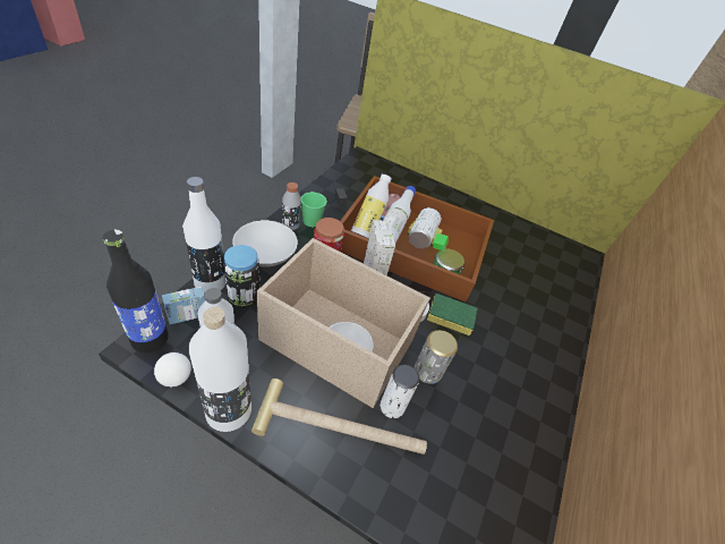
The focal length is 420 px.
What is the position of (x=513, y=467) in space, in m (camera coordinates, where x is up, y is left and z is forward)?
(-0.394, -0.305, 0.855)

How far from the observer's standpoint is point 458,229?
4.443ft

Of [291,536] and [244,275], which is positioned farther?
[291,536]

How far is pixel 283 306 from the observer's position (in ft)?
2.719

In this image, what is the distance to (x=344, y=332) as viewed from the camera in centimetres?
100.4

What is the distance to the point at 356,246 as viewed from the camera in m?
1.169

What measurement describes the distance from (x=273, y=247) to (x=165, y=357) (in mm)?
434

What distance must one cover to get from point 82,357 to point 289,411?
3.578 ft

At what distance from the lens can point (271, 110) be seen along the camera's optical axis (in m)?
2.126

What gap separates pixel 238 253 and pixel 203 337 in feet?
1.107

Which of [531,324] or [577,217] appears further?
[577,217]

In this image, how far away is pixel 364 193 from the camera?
1.287 metres

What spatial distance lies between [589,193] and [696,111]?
32.0 centimetres

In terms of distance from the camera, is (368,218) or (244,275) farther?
(368,218)

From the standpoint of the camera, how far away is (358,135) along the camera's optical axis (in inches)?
62.28

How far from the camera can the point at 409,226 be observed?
52.27 inches

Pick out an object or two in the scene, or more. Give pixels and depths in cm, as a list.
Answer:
- can (425,228): 118.0 cm
- box (380,246): 97.5 cm
- bottle (291,206): 117.3 cm

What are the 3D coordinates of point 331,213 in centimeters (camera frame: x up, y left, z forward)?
(18.1, 9.7, 131.4)
